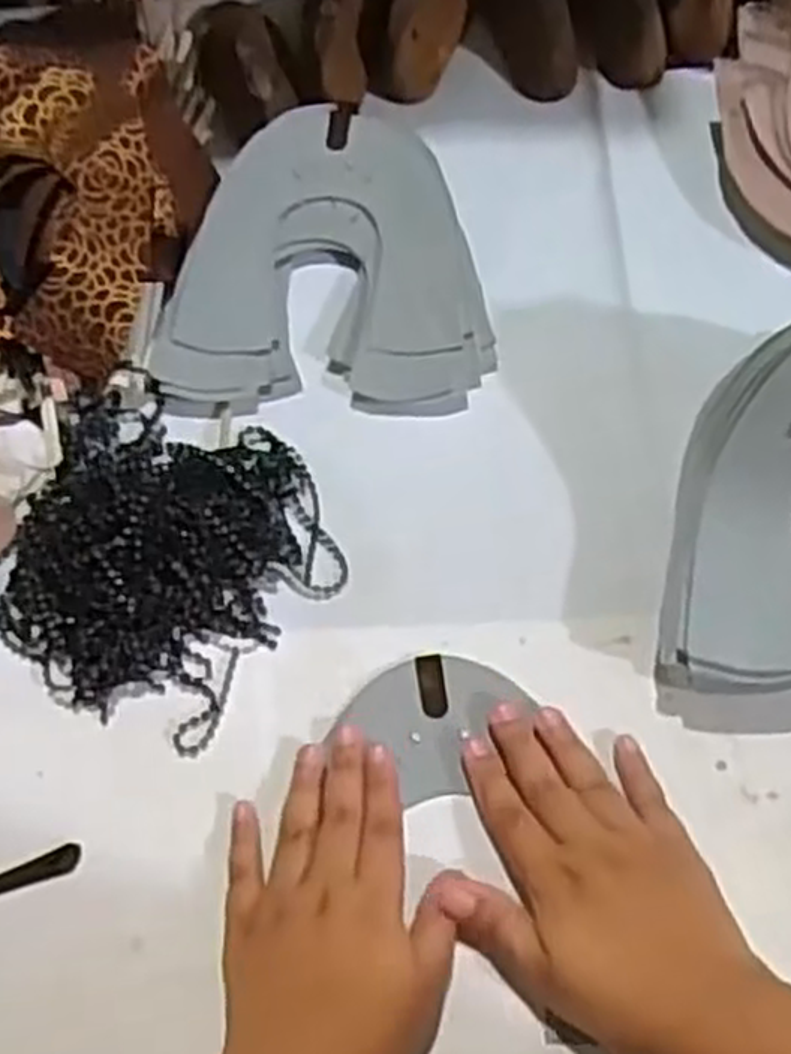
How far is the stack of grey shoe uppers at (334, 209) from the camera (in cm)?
61.5
